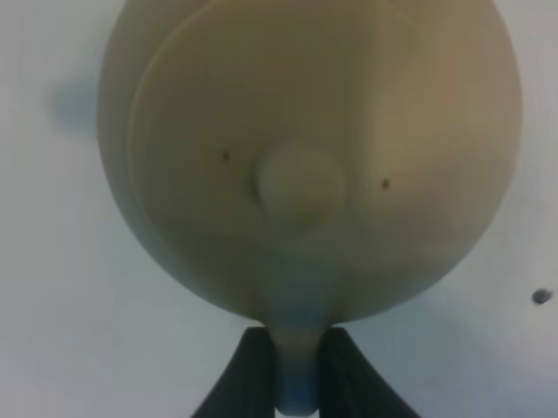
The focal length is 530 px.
How far away from the viewer does the surface at [545, 84] sit, in meters? around 0.219 m
What's the range from the camera to the surface at [32, 224], in meters? around 0.373 m
From where the camera stands, is the surface at [146, 300] or the surface at [459, 334] closer? the surface at [459, 334]
Give me the range from the camera to the surface at [86, 353]. Measure in meters. around 0.394 m
Please tell me the depth of the surface at [68, 221] as seen from the camera. Measure in meters. around 0.358 m
Give the depth of the surface at [514, 28] relative to the camera. Measure in meters. around 0.219 m
